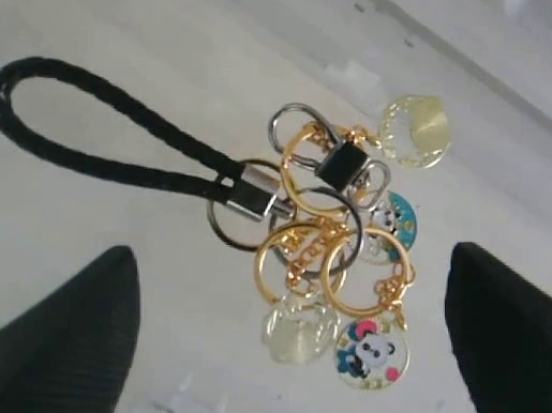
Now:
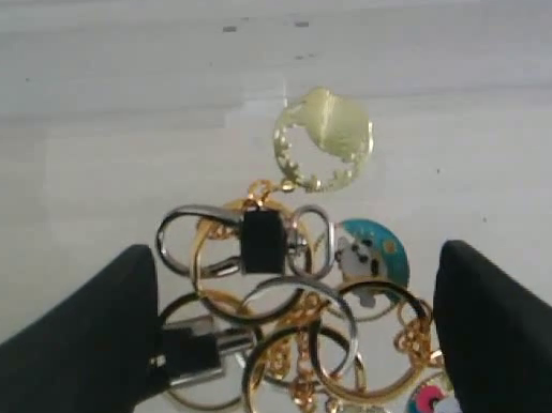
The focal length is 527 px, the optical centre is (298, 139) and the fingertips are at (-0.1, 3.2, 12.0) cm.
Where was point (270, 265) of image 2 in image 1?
[336, 182]
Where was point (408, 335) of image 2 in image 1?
[387, 285]
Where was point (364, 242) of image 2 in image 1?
[395, 213]
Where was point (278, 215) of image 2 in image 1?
[365, 156]
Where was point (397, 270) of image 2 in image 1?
[404, 243]
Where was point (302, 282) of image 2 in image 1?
[349, 205]
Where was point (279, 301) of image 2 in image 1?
[323, 206]
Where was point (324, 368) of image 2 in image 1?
[328, 263]
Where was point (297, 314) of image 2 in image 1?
[329, 222]
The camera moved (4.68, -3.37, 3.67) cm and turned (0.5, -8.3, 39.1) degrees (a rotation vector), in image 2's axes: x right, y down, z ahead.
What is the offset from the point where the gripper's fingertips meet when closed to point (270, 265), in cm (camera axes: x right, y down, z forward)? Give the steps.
In image 1: (336, 182)
Lens distortion: small
Corrected for the turn = (336, 182) rotated by (-0.5, 8.3, -39.1) degrees = (429, 127)
Shift in x = 429 − 270 = 159 px
Pixels from centre = 429 − 298 = 131 px
Depth = (focal length × move right − pixels from centre × move ahead) / shift = (527 × 4.68 − 131 × 3.67) / 159 = (2466.36 − 480.77) / 159 = 1985.59 / 159 = 12.5 cm
Right of the camera = (x − centre x) × depth / focal length = (270 − 298) × 12.5 / 527 = -0.7 cm
Down from the camera = (y − centre y) × depth / focal length = (265 − 139) × 12.5 / 527 = 3.0 cm
From the fingertips = (right, down, depth) − fingertips = (-0.7, 3.0, 12.5) − (-0.1, 3.2, 12.0) = (-0.6, -0.2, 0.5) cm
Between the fingers? maybe
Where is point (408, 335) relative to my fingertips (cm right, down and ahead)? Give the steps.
In image 1: (387, 285)
Lens distortion: small
Corrected for the turn = (387, 285) rotated by (-0.5, 8.3, -39.1) degrees = (541, 177)
Shift in y = 177 − 335 = -158 px
Pixels from centre = 177 − 139 = 38 px
Depth = (focal length × move down − pixels from centre × move ahead) / shift = (527 × (-3.37) − 38 × 3.67) / (-158) = (-1775.99 − 139.46) / (-158) = -1915.45 / (-158) = 12.1 cm
Right of the camera = (x − centre x) × depth / focal length = (408 − 298) × 12.1 / 527 = 2.5 cm
Down from the camera = (y − centre y) × depth / focal length = (335 − 139) × 12.1 / 527 = 4.5 cm
From the fingertips = (right, down, depth) − fingertips = (2.5, 4.5, 12.1) − (-0.1, 3.2, 12.0) = (2.6, 1.3, 0.1) cm
Between the fingers? maybe
